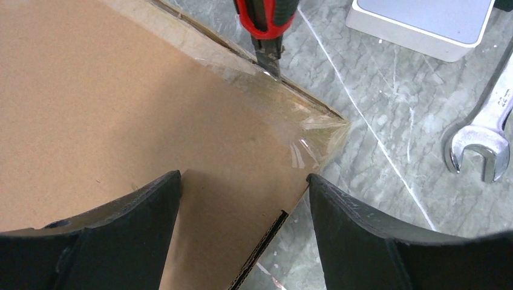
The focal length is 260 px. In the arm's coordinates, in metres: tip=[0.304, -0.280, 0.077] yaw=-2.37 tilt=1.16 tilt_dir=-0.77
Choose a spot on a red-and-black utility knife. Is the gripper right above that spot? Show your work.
Red-and-black utility knife: pixel (266, 15)
Going straight down, the gripper lands at: (246, 179)
Error right in the image: about 0.013 m
Error up in the image: about 0.062 m
Image right, in the arm's axes = (cos(yaw), sin(yaw)) = (cos(-2.37), sin(-2.37)) = (-0.717, -0.697)
Image up, in the arm's axes = (-sin(yaw), cos(yaw)) = (0.697, -0.717)
Move = error right * image right + error up * image up = 0.013 * (-0.717, -0.697) + 0.062 * (0.697, -0.717) = (0.034, -0.054) m
Goal = tip + move = (0.304, -0.280) + (0.034, -0.054) = (0.338, -0.334) m
Length of the move = sqrt(0.034^2 + (-0.054)^2) = 0.064 m
Lined up (within 0.02 m)? 0.064 >= 0.02, so no
